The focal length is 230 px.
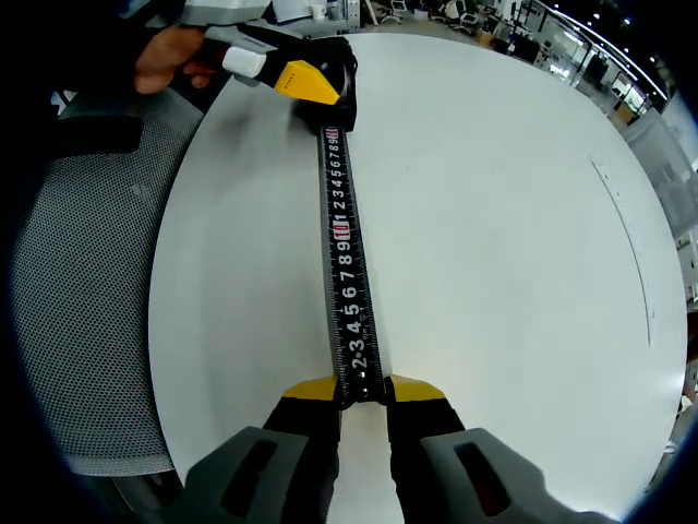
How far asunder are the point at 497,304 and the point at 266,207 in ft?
0.598

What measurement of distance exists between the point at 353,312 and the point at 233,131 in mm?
240

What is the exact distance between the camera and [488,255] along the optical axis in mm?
147

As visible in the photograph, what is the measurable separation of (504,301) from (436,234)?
6.8 centimetres

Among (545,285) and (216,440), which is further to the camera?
(545,285)

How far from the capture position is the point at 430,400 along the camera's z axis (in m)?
0.079

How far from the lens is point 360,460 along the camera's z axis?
0.355ft

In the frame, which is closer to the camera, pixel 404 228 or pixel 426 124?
pixel 404 228

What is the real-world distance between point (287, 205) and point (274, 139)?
0.088 m

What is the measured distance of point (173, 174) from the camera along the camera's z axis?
0.666 feet

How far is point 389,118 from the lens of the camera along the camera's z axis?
7.64 inches

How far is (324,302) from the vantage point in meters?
0.140

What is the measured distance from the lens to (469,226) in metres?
0.155

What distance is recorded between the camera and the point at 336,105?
159 millimetres

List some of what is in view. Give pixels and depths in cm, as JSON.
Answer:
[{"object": "dark steel blade", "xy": [344, 250], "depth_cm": 13.4}]

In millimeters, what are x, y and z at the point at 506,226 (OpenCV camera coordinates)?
(118, -33, 155)

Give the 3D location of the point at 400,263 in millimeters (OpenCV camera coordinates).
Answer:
(28, -3, 147)
